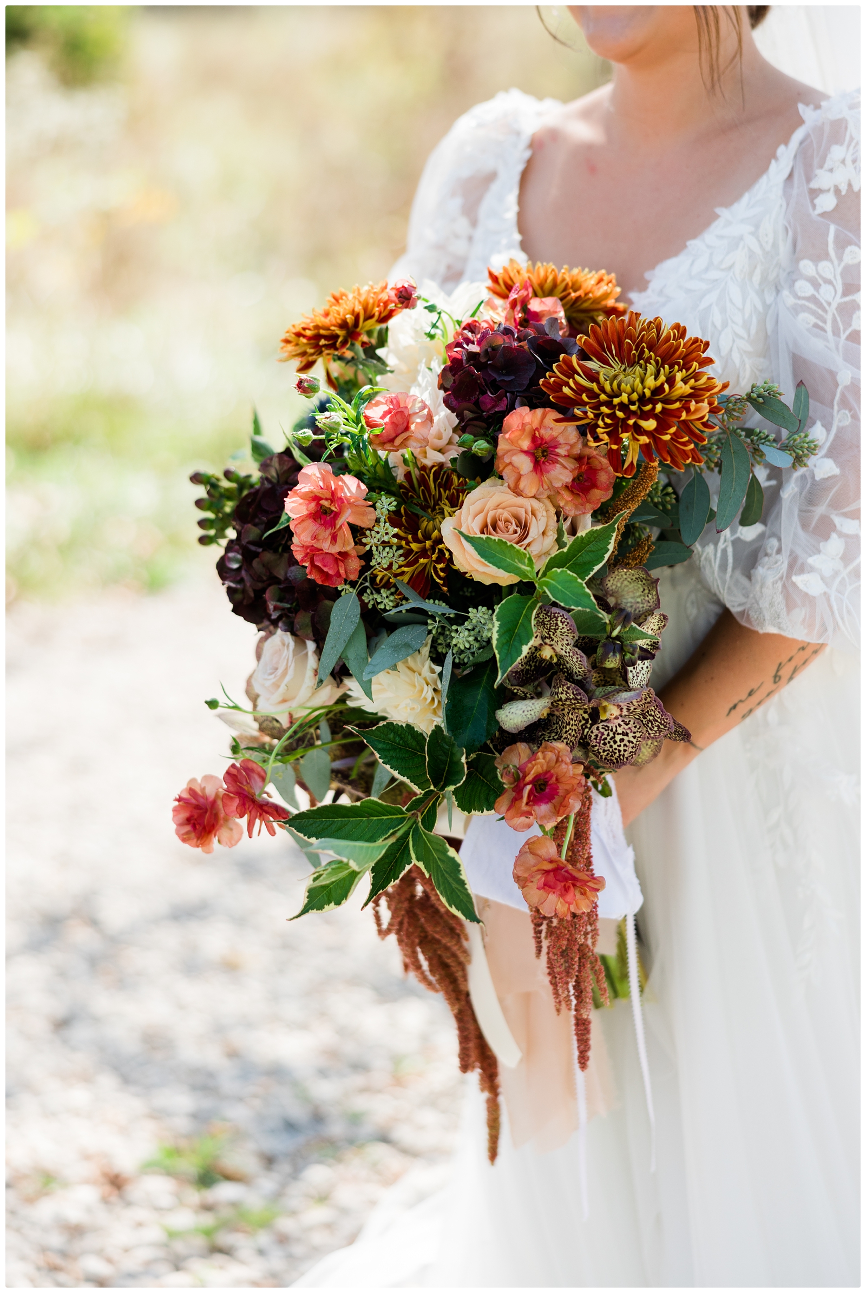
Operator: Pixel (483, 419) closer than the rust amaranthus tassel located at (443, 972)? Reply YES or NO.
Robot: YES
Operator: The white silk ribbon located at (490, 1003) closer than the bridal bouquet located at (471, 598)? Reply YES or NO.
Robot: NO
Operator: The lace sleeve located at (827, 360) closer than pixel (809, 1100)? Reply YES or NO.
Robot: YES
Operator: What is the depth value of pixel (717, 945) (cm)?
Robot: 96.8 centimeters
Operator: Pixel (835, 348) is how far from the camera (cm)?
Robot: 82.2 centimeters
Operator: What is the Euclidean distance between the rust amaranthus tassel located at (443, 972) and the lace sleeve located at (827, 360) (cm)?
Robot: 48.4 centimeters
